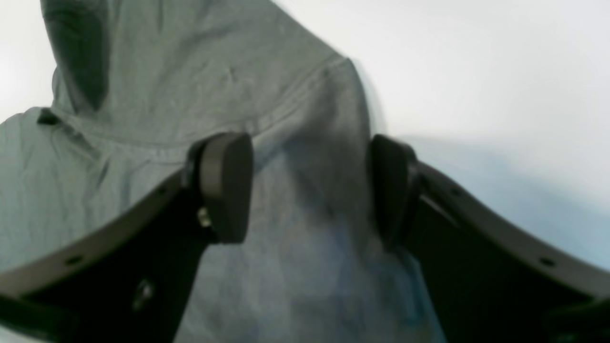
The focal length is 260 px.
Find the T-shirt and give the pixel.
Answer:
(167,118)

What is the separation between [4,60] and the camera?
6.93 inches

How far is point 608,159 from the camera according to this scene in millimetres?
96
